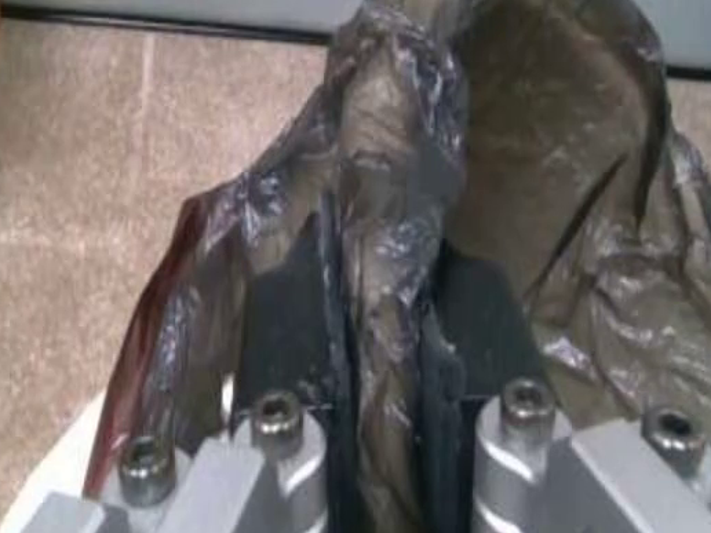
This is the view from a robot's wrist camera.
Query: The surface at 116,292: less than 1 meter from camera? (yes/no)
Result: Yes.
Query: Depth check: is the surface at 127,272 in front of the surface at 25,413 from the camera's point of view? (yes/no)
Result: No.
Query: The surface at 299,22 and the surface at 463,289: which of them is farther from the lens?
Result: The surface at 299,22.
Query: Please compute the straight-line distance between the surface at 299,22 and the surface at 25,413. A rough figure will do.
Result: About 0.50 meters.
Query: Estimate how far from the lens the surface at 4,192 is. A rough figure will do.
Result: About 0.67 meters.
Query: how about the surface at 10,463, is it farther than 1 meter from the camera
(yes/no)
Result: No.
